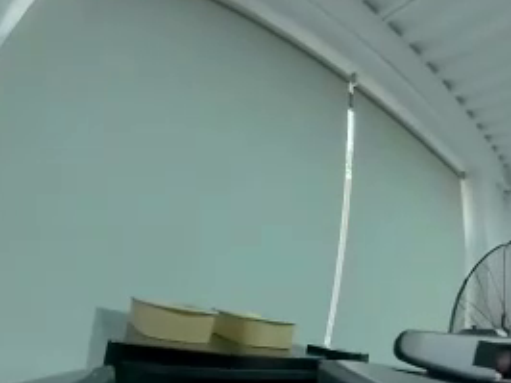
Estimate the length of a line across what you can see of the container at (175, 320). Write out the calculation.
Physical span ≈ 11.5 cm
Edge pixels: (130, 316), (211, 329)
Span in pixels = √((211 − 130)² + (329 − 316)²) = 82 px
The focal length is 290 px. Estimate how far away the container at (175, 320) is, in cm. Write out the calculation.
Distance from the camera = focal length × physical span ÷ span in pixels = 290 × 11.5 ÷ 82 = 40.7 cm
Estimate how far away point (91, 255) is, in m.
0.894
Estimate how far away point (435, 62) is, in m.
1.672
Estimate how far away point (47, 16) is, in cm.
89.1
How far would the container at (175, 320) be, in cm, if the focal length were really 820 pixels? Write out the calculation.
Distance from the camera = focal length × physical span ÷ span in pixels = 820 × 11.5 ÷ 82 = 115.0 cm
